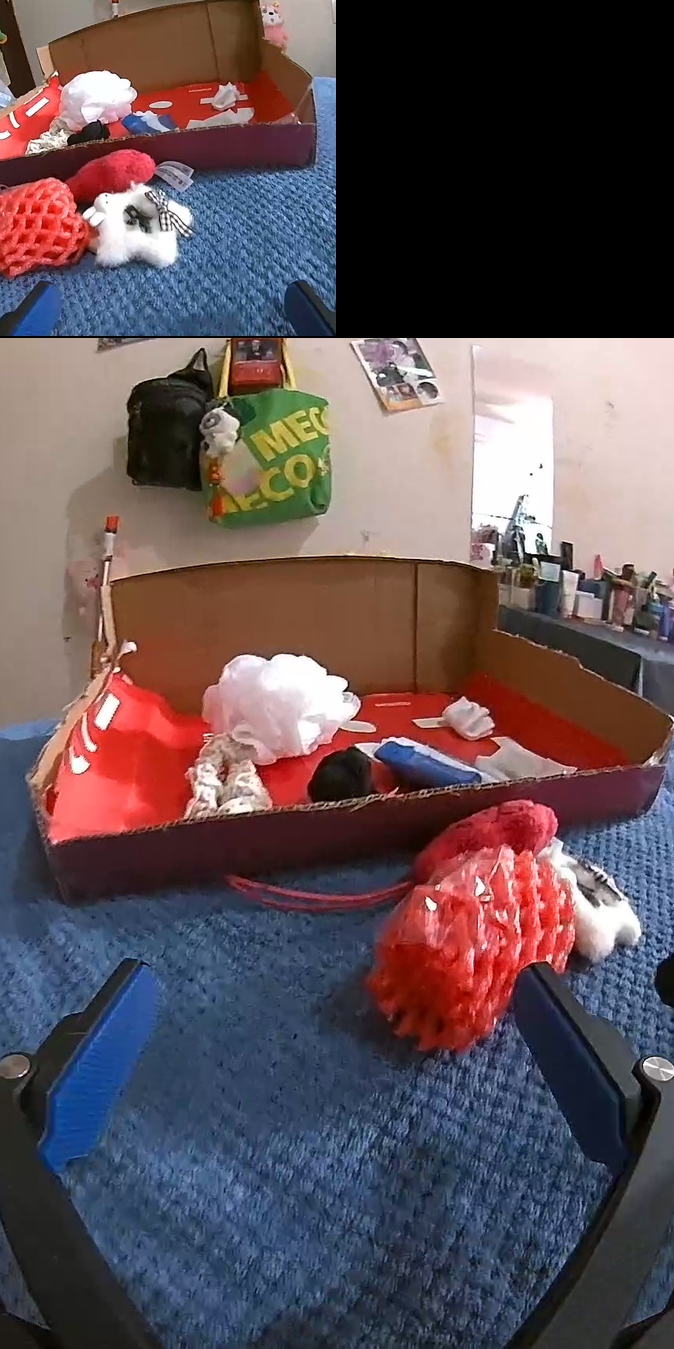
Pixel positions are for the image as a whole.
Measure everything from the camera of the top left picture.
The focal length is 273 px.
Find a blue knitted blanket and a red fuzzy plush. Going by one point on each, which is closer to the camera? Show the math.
Blue knitted blanket: pixel (304, 252), depth ≈ 13.7 cm
Red fuzzy plush: pixel (111, 173), depth ≈ 17.7 cm
Compare the depths: 13.7 < 17.7
Closer: blue knitted blanket
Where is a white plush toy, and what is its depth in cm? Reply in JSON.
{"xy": [139, 237], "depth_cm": 15.4}
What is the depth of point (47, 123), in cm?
36.5
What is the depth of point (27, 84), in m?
1.42
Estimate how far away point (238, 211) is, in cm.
17.5
